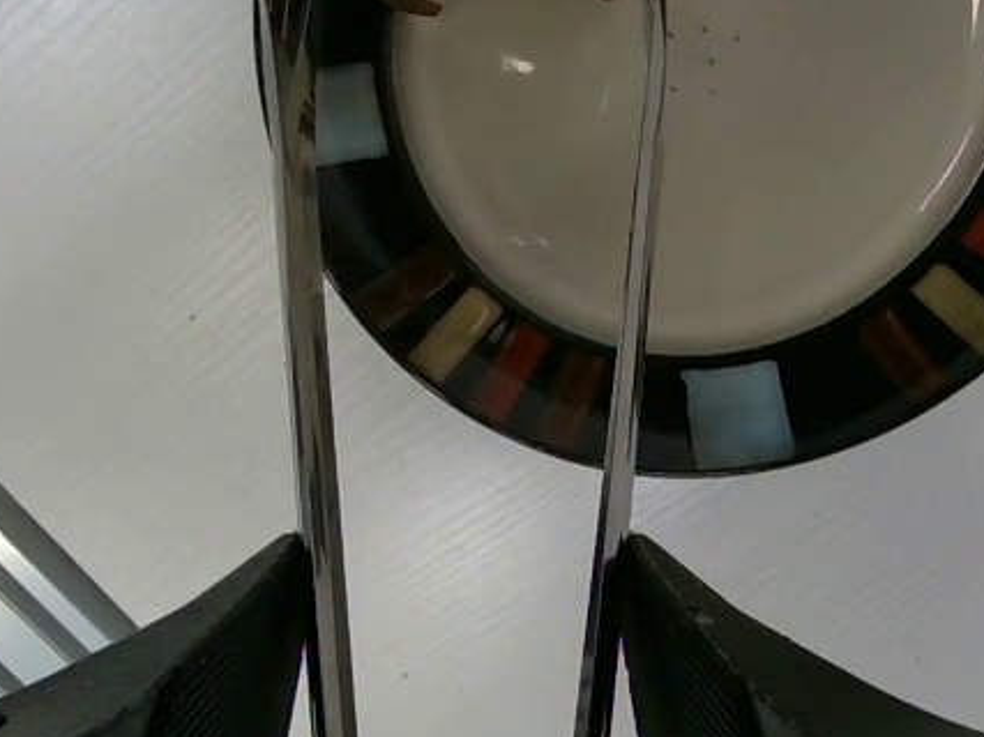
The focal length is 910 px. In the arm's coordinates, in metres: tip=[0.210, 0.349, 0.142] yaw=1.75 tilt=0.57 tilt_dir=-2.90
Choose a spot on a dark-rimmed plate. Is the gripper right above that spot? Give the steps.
Dark-rimmed plate: pixel (508, 360)
Going straight down, the gripper lands at: (479, 383)
Gap right in the picture ~ 0.007 m
Gap up in the picture ~ 0.006 m
Picture right, in the arm's axes = (cos(yaw), sin(yaw)) = (cos(1.75), sin(1.75)) = (-0.178, 0.984)
Picture up, in the arm's axes = (-sin(yaw), cos(yaw)) = (-0.984, -0.178)
Move = gap right * picture right + gap up * picture up = 0.007 * (-0.178, 0.984) + 0.006 * (-0.984, -0.178) = (-0.007, 0.006) m
Goal = tip + move = (0.210, 0.349) + (-0.007, 0.006) = (0.203, 0.355) m
Length of the move = sqrt((-0.007)**2 + 0.006**2) = 0.009 m
Lined up (within 0.02 m)? 0.009 < 0.02, so yes
